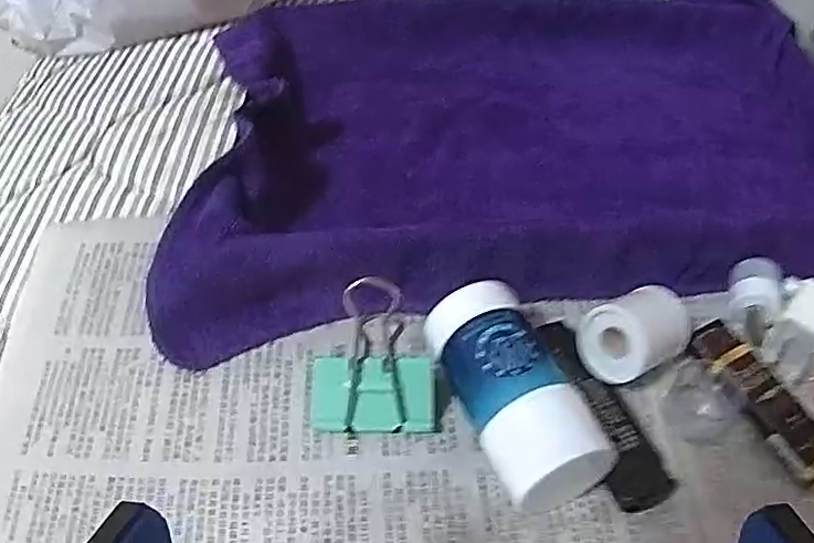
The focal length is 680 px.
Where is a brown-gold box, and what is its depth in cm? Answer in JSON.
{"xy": [765, 409], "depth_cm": 23.3}
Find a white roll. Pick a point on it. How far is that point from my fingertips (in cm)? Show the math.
Where the fingertips would meet: pixel (455, 491), depth ~ 13.1 cm
White roll: pixel (632, 324), depth ~ 23.2 cm
Ahead = object depth - fingertip depth = 23.2 - 13.1 = 10.1 cm
Right of the fingertips ~ 6.2 cm
Down from the fingertips ~ -3.1 cm
Distance = sqrt(ahead**2 + right**2 + down**2) = sqrt(10.1**2 + 6.2**2 + (-3.1)**2) = 12.2 cm
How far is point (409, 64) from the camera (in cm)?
37.9
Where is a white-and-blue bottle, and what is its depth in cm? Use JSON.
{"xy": [517, 398], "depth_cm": 21.0}
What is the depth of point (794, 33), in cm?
38.1
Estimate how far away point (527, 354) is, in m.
0.219
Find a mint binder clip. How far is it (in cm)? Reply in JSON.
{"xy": [374, 389], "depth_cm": 23.3}
